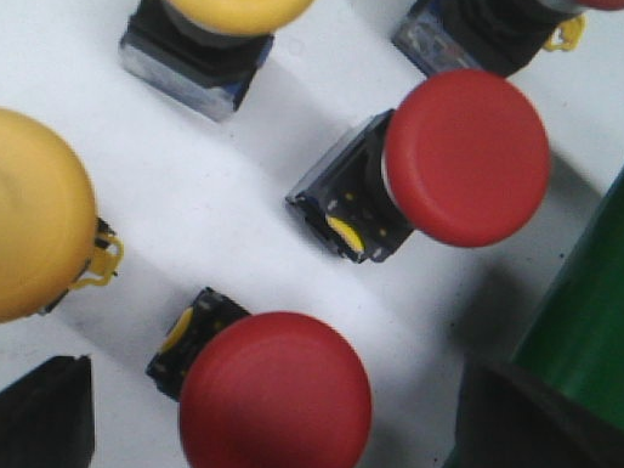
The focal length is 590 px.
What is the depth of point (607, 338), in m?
0.142
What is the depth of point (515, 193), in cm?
12.9
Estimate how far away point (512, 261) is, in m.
0.216
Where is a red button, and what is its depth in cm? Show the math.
Position in the image: (274, 400)
Endpoints: (180, 412), (370, 412)
Apparent size = 370 - 180 = 190 px
Physical size ≈ 3.8 cm
Depth = focal length · physical size / apparent size = 590 · 3.8 / 190 = 11.8 cm
